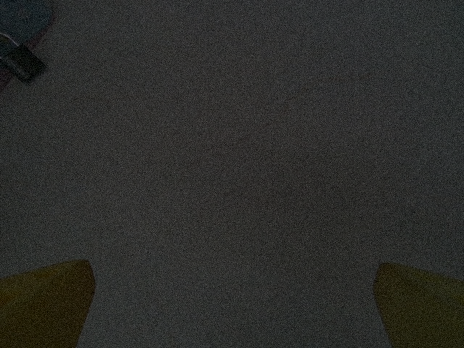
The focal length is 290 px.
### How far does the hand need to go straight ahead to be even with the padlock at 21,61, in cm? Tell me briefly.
26.0 centimetres along the approach axis.

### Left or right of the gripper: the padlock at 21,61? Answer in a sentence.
The answer is left.

